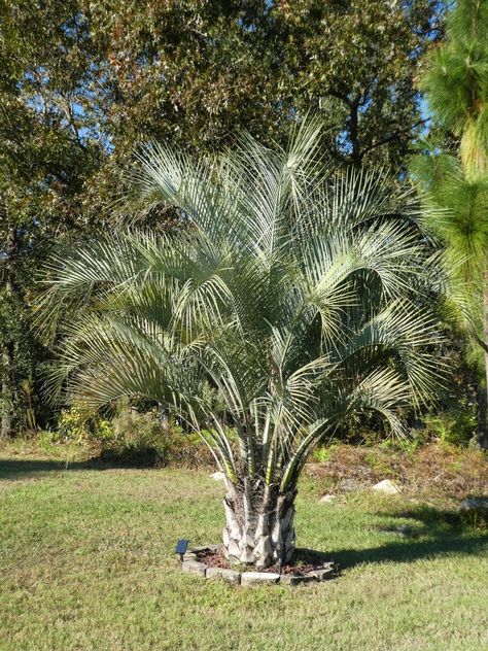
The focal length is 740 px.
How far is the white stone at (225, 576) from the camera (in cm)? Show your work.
Edge pixels: (205, 571), (240, 578)
Real size ≈ 29.3 cm
Size in pixels = √((240 - 205)² + (578 - 571)²) = 36 px
Distance = focal length × real size / size in pixels = 740 × 29.3 / 36 = 602.3 cm
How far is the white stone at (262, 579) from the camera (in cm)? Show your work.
Edge pixels: (240, 578), (280, 577)
Real size ≈ 31.9 cm
Size in pixels = √((280 - 240)² + (578 - 577)²) = 40 px
Distance = focal length × real size / size in pixels = 740 × 31.9 / 40 = 590.1 cm
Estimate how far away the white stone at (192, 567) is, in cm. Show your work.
Edge pixels: (181, 564), (205, 571)
Real size ≈ 21.5 cm
Size in pixels = √((205 - 181)² + (571 - 564)²) = 25 px
Distance = focal length × real size / size in pixels = 740 × 21.5 / 25 = 636.4 cm
